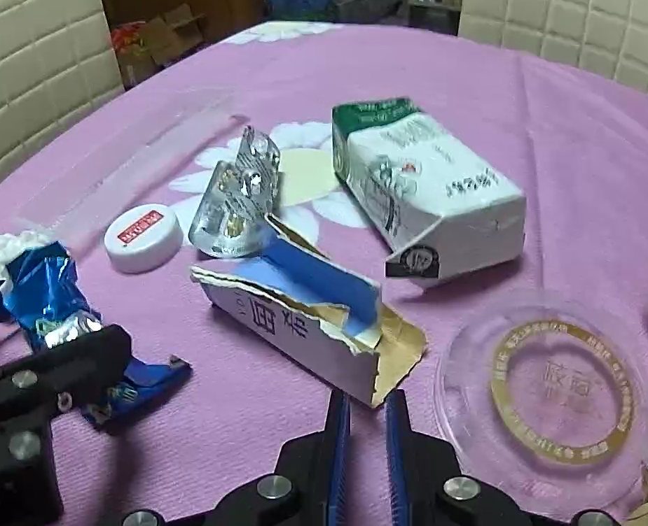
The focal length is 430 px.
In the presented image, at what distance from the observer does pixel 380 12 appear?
3497 millimetres

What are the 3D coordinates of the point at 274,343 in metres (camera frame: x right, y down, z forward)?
(-0.018, 0.028, 0.151)

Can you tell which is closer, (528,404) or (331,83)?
(528,404)

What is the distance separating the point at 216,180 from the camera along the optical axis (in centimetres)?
21.3

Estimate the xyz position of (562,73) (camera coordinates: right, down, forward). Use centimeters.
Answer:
(25.5, -21.8, 39.3)

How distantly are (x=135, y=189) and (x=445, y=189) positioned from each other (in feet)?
0.592

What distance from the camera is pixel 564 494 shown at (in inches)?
4.13

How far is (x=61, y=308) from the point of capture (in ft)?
0.439

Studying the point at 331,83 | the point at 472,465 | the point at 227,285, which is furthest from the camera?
the point at 331,83

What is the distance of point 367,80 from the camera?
0.348 metres

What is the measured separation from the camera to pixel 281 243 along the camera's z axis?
0.560ft

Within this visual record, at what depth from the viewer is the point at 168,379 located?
5.59 inches

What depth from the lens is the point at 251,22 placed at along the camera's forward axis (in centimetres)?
205.3

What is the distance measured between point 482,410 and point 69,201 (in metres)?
0.261

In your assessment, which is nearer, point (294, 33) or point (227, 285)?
point (227, 285)

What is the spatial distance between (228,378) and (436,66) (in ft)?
1.175

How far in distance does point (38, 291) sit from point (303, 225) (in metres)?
0.122

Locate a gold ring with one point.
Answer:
[559,401]
